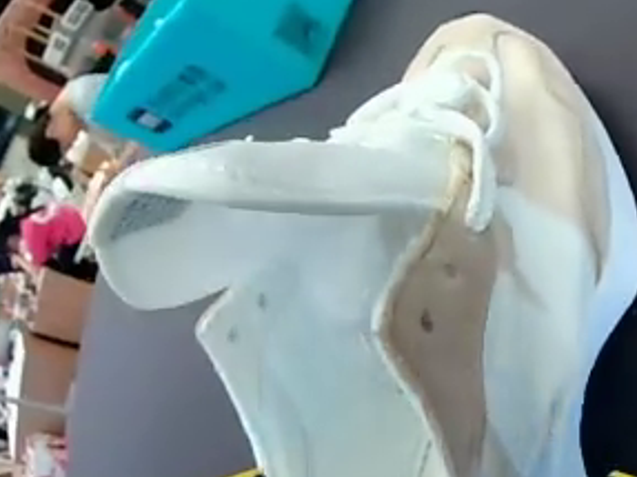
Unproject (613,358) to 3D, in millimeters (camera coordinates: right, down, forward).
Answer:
(111, 44, 148)

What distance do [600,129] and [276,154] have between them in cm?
13.3

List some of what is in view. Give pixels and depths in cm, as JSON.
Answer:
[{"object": "shoe", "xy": [407, 362], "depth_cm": 8.5}]

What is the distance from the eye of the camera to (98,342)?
2.239ft

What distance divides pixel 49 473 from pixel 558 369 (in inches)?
92.35

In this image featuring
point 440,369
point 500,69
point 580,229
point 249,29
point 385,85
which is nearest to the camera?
point 440,369

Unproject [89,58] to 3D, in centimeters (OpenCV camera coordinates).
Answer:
(-257.9, -198.8, 441.8)

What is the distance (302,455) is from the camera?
0.453 ft

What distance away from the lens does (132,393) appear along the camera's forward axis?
505mm

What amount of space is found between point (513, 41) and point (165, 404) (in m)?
0.42

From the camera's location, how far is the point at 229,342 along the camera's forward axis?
5.57 inches

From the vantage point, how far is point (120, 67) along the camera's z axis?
621 millimetres

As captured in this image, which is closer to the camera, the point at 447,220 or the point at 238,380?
the point at 447,220

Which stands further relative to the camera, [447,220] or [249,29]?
[249,29]

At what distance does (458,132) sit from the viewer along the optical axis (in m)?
0.12

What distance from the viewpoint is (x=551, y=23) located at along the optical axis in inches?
9.10

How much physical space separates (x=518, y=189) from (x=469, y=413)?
0.07 m

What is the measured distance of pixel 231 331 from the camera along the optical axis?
142 millimetres
